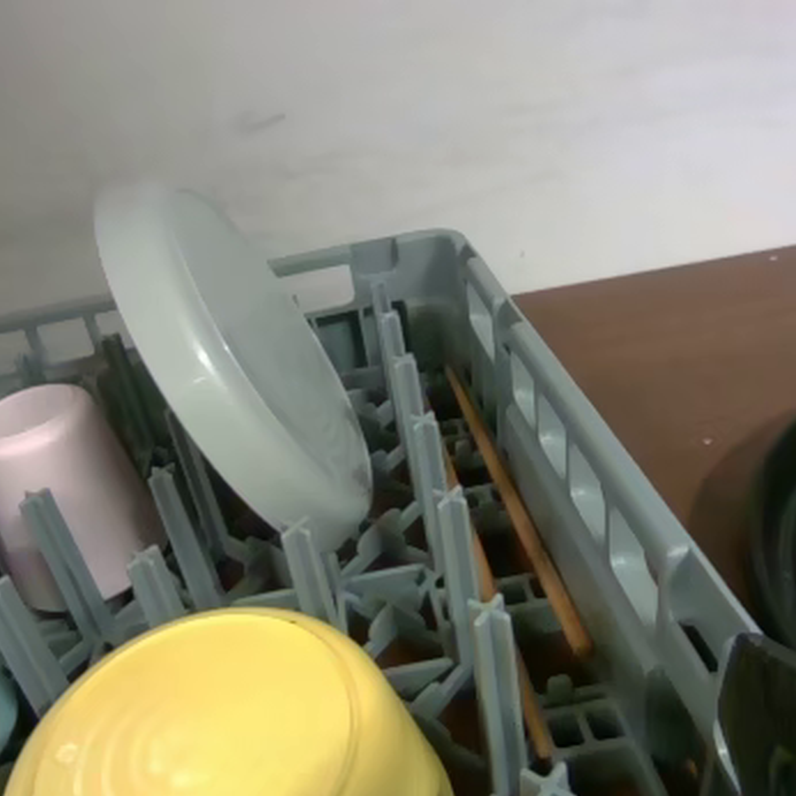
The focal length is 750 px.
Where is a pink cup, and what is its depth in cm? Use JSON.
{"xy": [40, 438], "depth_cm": 30.2}
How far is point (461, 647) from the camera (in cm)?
28.3
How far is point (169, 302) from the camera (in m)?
0.245
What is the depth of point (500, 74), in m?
0.537
